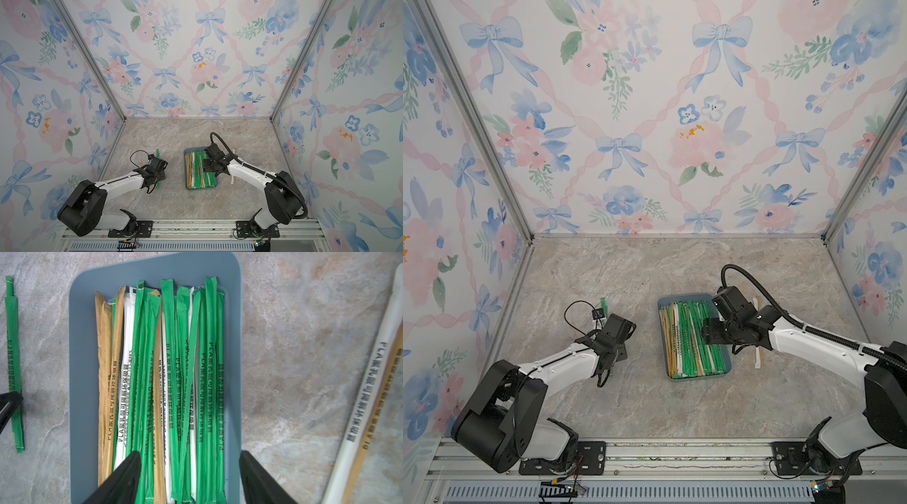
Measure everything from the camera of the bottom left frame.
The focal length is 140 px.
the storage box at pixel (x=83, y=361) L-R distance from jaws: Left: 14 cm.
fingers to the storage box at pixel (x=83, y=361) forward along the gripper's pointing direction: 10 cm.
